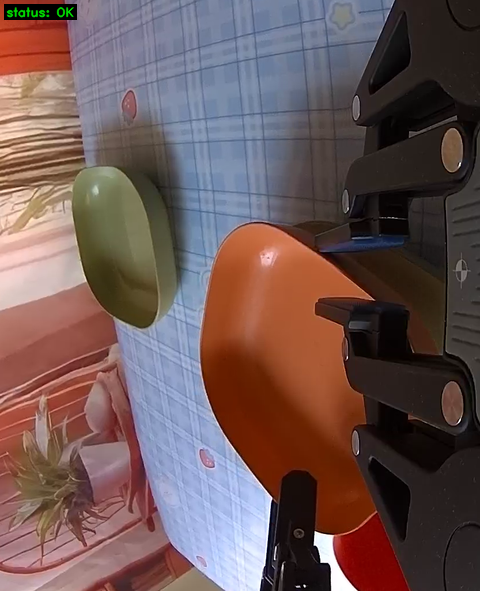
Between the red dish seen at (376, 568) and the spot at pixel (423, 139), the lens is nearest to the spot at pixel (423, 139).
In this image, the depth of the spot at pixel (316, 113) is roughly 22 cm.
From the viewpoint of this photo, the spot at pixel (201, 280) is 34 cm away.
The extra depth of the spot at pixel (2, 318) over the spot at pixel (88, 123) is 9 cm.
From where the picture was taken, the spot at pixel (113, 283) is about 43 cm away.
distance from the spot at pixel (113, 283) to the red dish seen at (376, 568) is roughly 35 cm
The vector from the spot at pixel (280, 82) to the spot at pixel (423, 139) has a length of 19 cm.
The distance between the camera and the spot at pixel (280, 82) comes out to 22 cm.
